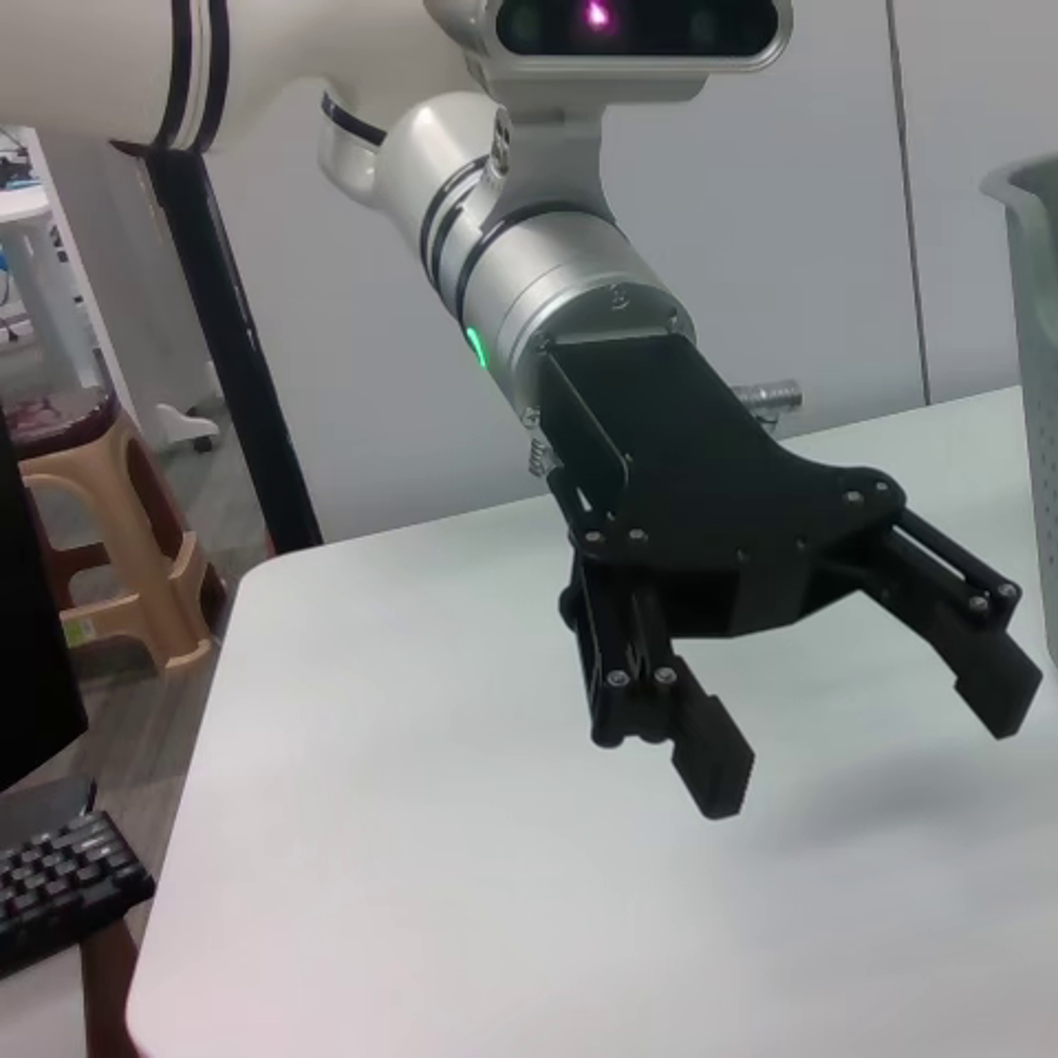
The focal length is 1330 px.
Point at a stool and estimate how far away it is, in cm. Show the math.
Location: (80, 446)
Edges: (72, 391), (165, 669)
Size in pixels = √((165 - 72)² + (669 - 391)²) = 293 px
Real size ≈ 49.7 cm
Distance = focal length × real size / size in pixels = 1330 × 49.7 / 293 = 225.6 cm
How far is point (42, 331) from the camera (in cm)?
345.2
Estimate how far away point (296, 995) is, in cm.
43.1
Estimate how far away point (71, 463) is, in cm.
209.4
